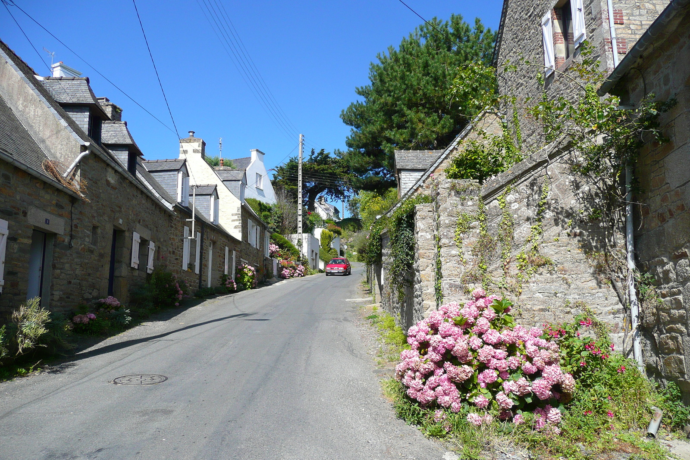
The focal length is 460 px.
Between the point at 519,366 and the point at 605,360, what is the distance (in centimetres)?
115

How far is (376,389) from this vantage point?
6.50 metres

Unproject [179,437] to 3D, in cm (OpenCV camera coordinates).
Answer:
(-163, 205, 459)

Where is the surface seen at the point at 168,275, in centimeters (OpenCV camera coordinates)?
(-581, 150, 1527)

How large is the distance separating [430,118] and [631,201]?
18.3 m

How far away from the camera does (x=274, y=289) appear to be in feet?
75.3

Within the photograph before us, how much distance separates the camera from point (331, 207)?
2815 inches

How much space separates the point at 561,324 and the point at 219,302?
45.2 feet

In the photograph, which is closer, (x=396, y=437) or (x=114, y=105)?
(x=396, y=437)

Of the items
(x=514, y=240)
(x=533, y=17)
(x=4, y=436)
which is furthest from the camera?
(x=533, y=17)

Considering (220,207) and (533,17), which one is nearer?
(533,17)

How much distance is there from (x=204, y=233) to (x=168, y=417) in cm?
1519

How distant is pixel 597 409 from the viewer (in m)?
4.95

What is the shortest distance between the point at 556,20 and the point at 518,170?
5.59m

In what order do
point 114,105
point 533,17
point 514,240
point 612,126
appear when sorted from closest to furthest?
point 612,126 < point 514,240 < point 533,17 < point 114,105

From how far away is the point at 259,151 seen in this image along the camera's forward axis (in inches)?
1667

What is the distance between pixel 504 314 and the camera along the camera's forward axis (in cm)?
541

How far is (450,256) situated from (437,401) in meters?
2.54

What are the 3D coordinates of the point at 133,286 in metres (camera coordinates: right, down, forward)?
(-6.16, 1.66, 13.52)

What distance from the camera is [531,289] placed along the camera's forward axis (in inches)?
248

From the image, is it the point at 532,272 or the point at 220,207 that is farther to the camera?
the point at 220,207

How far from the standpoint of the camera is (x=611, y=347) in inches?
220

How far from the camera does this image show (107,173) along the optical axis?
11.9 metres
